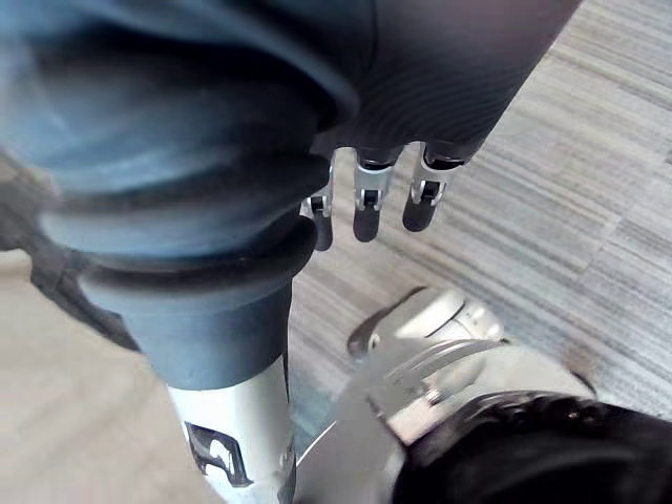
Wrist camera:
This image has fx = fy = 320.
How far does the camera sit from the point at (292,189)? Roughly 5.5cm.
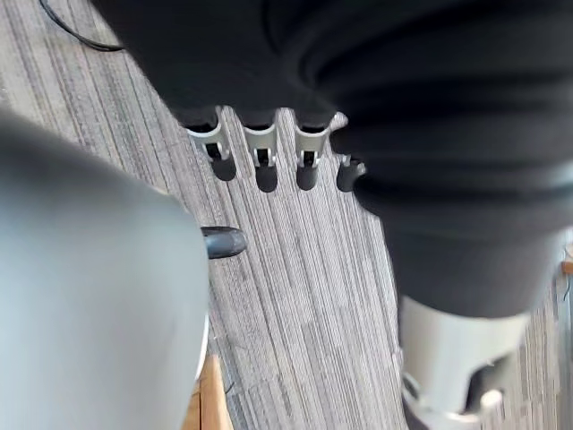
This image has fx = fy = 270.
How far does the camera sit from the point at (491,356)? Roughly 7.3cm.
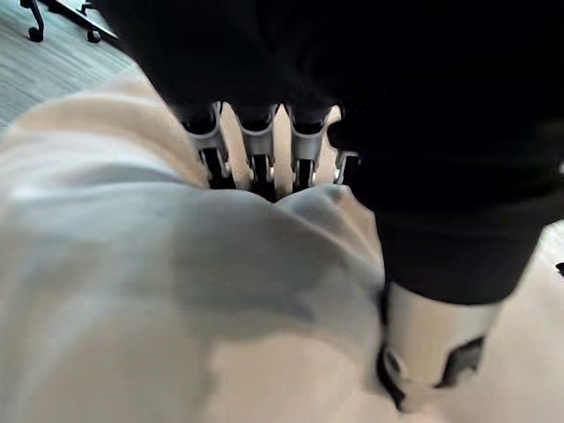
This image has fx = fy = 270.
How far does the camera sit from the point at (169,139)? Roughly 13.4cm.
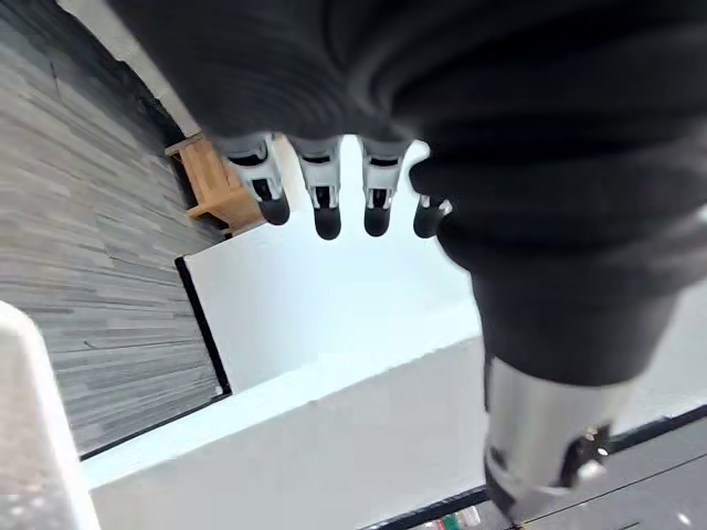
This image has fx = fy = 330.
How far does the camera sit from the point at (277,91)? Roughly 7.6cm.
